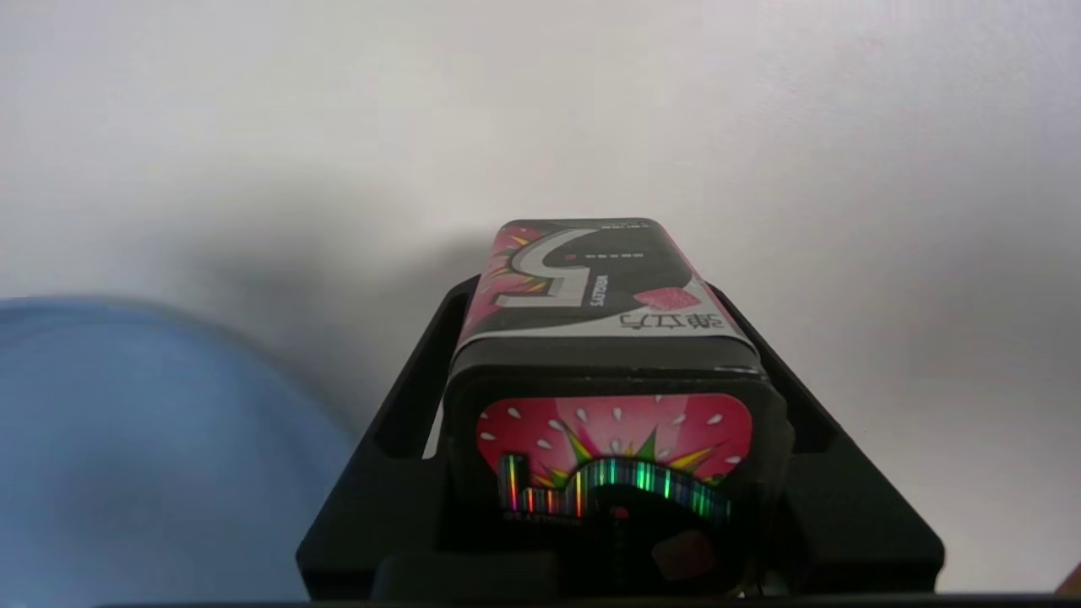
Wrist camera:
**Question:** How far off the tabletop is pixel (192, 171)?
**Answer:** 0.0 cm.

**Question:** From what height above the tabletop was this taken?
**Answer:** 18.2 cm.

